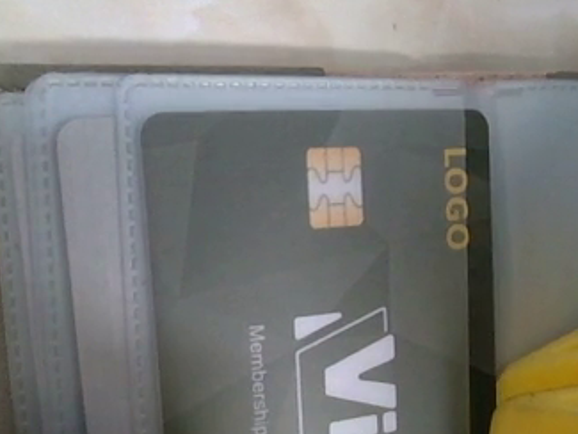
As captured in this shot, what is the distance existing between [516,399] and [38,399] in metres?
0.067

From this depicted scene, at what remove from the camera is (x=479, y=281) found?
11.0cm

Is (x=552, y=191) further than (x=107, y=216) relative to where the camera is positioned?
Yes

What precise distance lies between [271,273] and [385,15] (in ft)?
0.163

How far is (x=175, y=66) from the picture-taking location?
0.103 meters

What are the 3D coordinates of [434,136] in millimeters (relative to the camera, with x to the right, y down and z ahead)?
(21, -12, 108)

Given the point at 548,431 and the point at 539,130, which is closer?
the point at 548,431

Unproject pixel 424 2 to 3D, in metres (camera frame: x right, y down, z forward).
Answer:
(0.022, -0.035, 0.123)

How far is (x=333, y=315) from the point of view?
0.100 m

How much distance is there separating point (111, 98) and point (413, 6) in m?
0.058

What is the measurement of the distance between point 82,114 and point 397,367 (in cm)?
5.7

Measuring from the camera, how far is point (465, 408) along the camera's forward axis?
0.355 ft

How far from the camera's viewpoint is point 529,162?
4.45 inches

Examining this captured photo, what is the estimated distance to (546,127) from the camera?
0.115 meters

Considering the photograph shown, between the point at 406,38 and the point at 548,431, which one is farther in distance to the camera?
the point at 406,38

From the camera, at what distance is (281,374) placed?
3.77 inches

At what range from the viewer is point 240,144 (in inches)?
3.77

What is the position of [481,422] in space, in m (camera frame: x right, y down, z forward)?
(0.030, 0.032, 0.109)

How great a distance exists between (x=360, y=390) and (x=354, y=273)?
17 millimetres

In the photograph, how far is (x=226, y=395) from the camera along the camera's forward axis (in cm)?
9.2
